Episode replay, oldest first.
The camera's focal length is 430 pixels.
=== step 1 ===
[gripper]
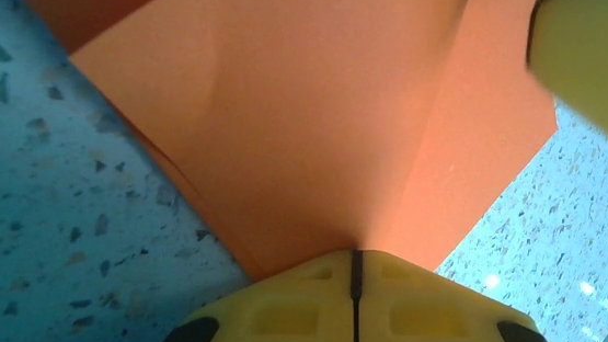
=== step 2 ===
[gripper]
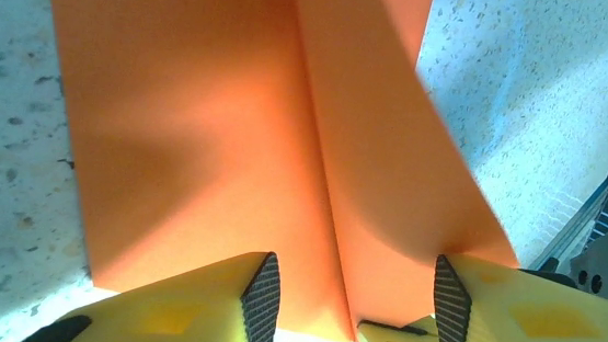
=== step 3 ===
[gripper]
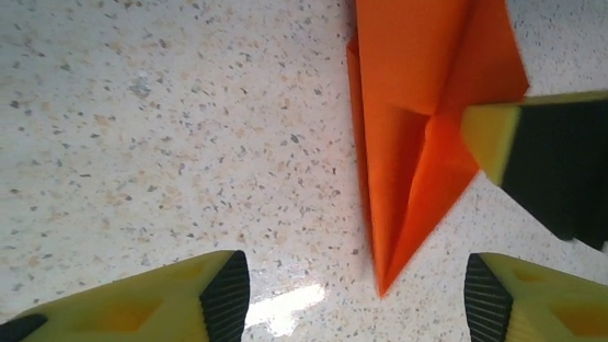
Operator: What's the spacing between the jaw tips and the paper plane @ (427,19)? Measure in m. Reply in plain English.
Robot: It's 0.163 metres.
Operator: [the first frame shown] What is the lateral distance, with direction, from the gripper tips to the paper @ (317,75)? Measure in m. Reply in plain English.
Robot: 0.007 metres to the left or so.
